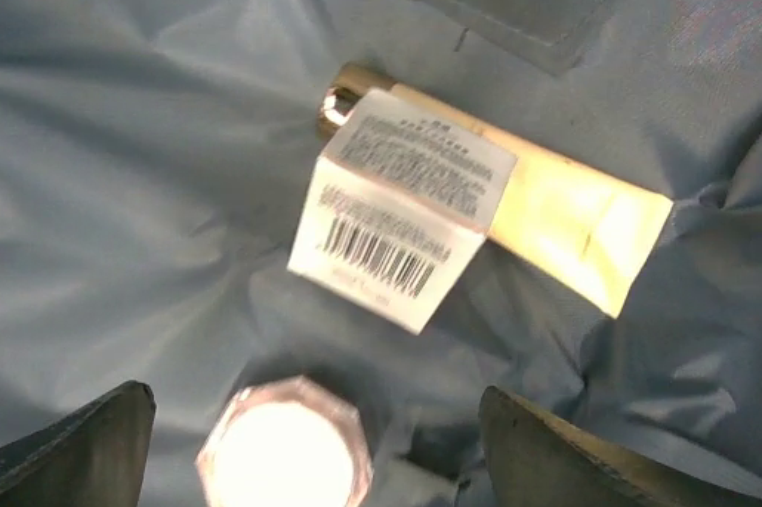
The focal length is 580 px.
Which direction, as seen by the camera, would carry the octagonal jar @ [286, 469] away from the cream tube @ [568, 222] rather than toward it: right or left?
Answer:
left
Which is nearer the right edge of the frame, the cream tube @ [568, 222] or the octagonal jar @ [286, 469]?
Answer:
the cream tube
If the image is revealed gradually from the bottom up, which of the cream tube @ [568, 222] or the octagonal jar @ [286, 469] appears last?
Answer:
the cream tube
